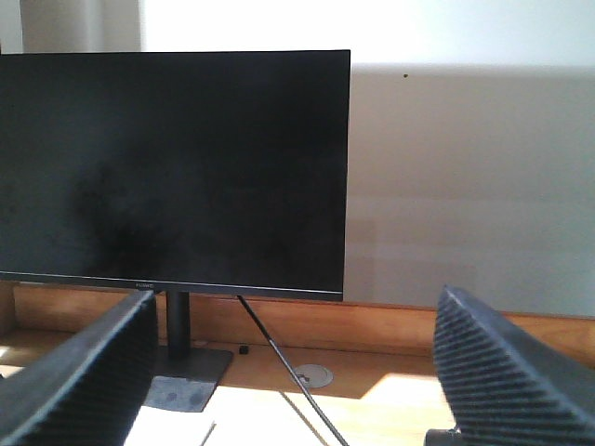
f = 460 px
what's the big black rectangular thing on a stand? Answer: a monitor
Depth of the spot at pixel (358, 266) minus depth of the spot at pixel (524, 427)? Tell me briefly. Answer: That's about 91.5 cm.
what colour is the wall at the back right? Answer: white or light grey
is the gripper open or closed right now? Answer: open
